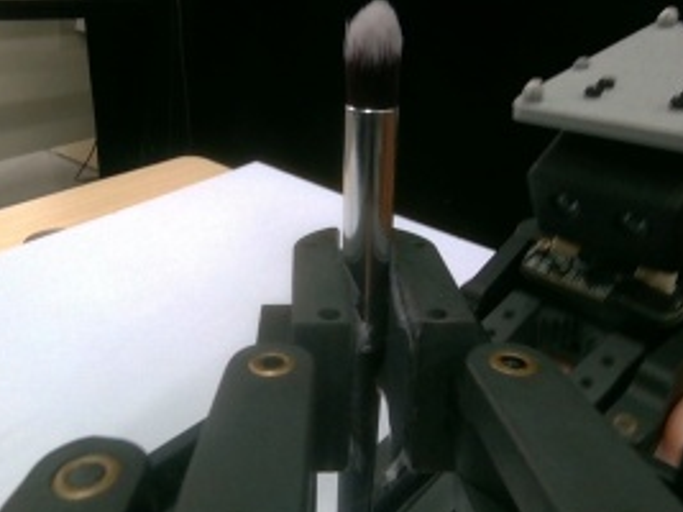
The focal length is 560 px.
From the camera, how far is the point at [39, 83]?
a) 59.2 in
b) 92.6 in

a) 59.2 in

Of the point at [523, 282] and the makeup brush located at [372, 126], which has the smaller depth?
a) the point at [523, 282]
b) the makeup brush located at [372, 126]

b) the makeup brush located at [372, 126]

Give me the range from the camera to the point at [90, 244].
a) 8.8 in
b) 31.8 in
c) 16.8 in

c) 16.8 in

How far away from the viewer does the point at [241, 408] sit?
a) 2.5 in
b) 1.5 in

a) 2.5 in

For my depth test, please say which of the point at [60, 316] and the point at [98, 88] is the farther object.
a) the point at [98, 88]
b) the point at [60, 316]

a) the point at [98, 88]

